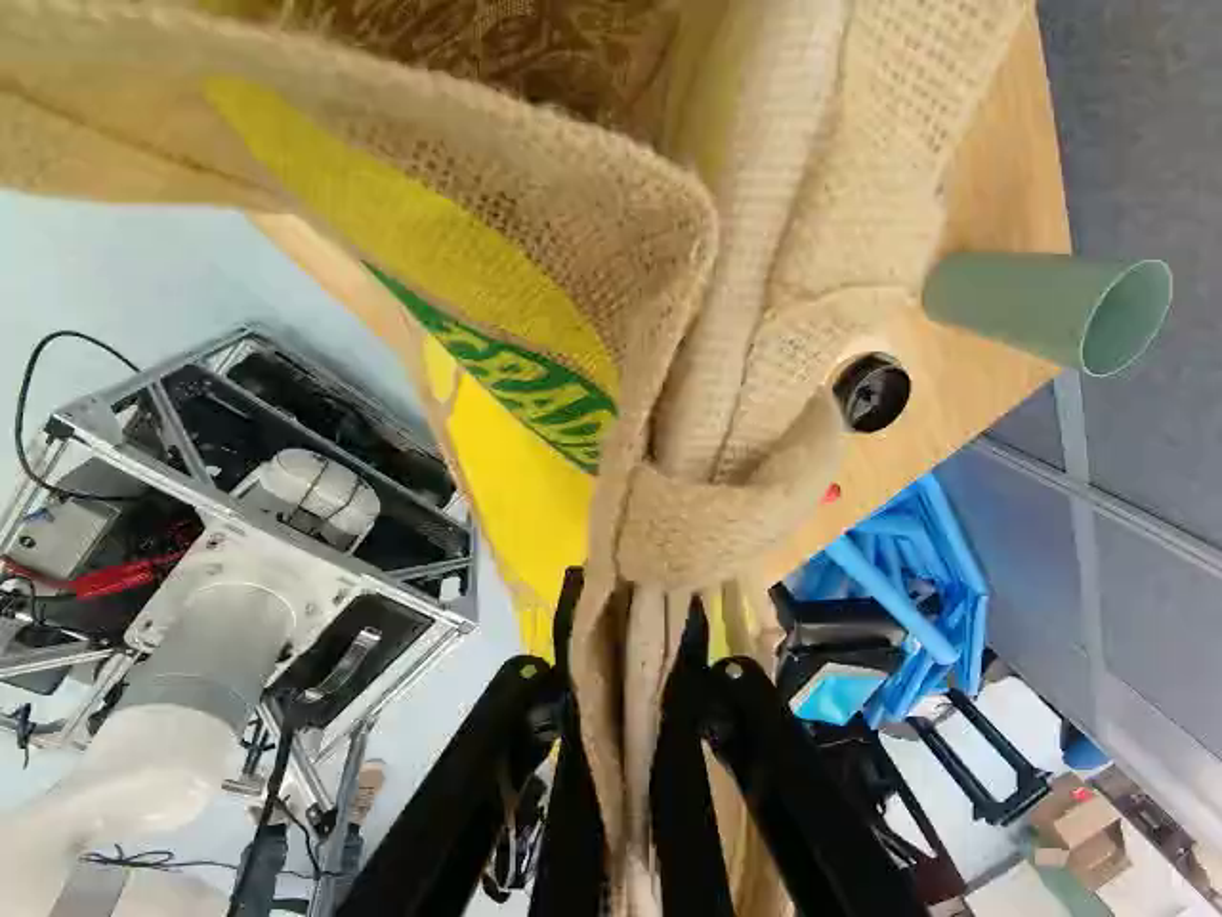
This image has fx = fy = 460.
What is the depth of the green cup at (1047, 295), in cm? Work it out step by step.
Physical span ~ 8.2 cm
Opposite edges: (1043, 358), (1050, 255)
Apparent span = sqrt((1050 - 1043)**2 + (358 - 255)**2) = 103 px
Depth = focal length * physical span / apparent span = 460 * 8.2 / 103 = 36.6 cm
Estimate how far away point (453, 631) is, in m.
0.736
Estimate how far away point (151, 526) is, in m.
0.668
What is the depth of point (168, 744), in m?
0.409
